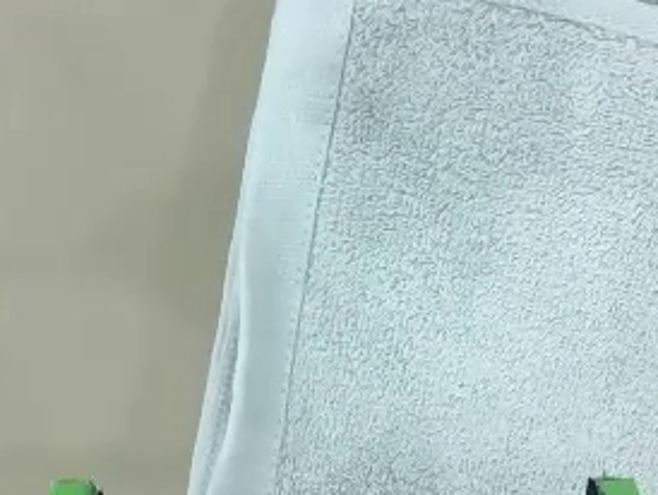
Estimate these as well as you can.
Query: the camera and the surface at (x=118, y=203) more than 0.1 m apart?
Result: yep
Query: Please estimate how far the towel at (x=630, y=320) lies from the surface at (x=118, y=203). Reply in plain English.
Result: Estimated: 0.138 m.
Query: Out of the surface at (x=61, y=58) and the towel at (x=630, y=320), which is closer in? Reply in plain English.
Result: Closer: the towel at (x=630, y=320)
